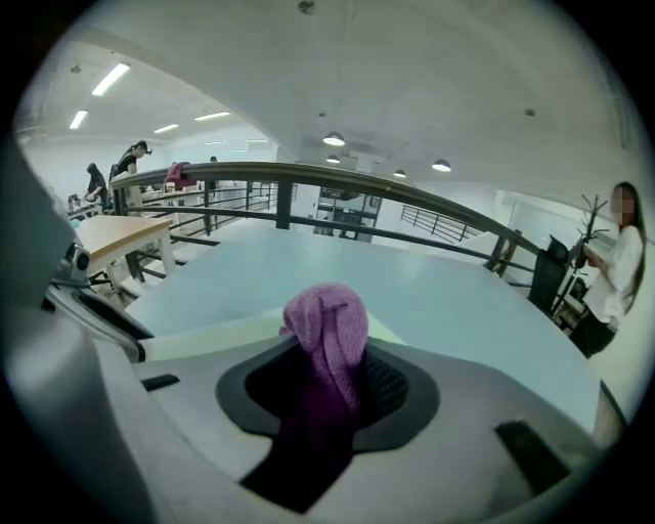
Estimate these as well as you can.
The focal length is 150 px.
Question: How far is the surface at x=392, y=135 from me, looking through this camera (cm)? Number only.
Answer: 416.3

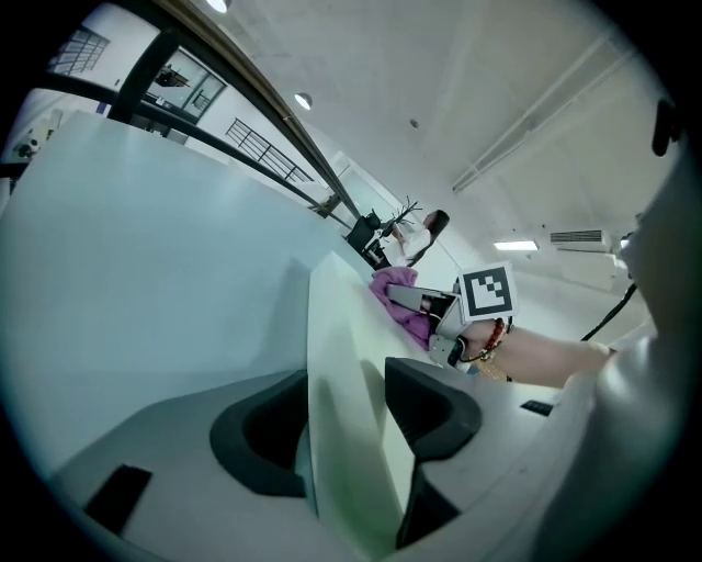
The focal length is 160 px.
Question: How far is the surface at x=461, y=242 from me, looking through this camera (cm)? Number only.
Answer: 386.6

